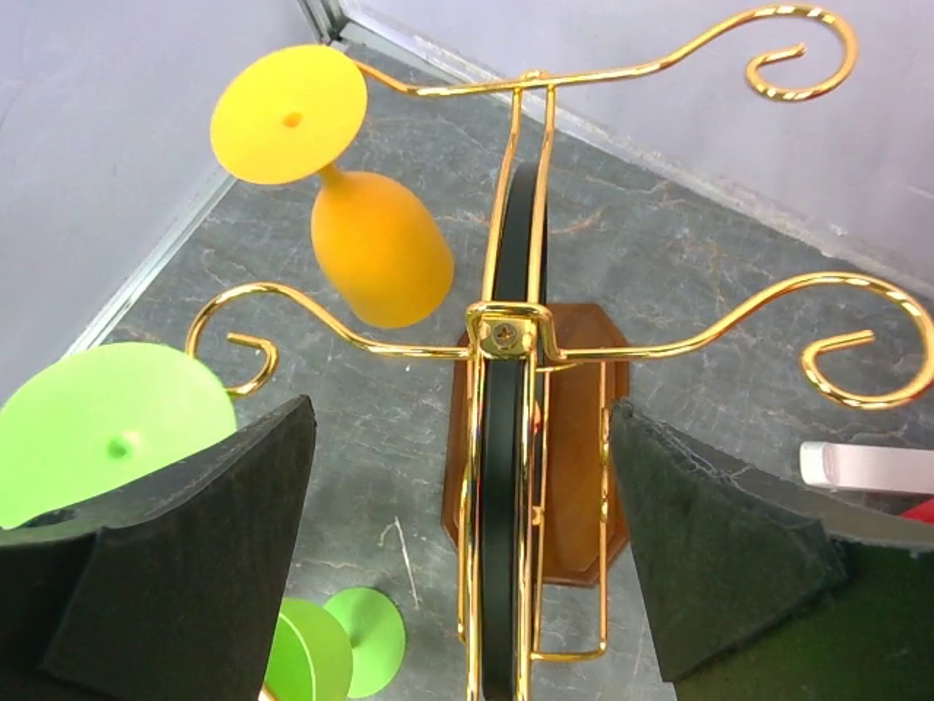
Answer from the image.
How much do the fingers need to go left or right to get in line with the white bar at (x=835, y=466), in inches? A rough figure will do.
right by 10 inches

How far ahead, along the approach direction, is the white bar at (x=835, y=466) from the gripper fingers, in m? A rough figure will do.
0.10 metres

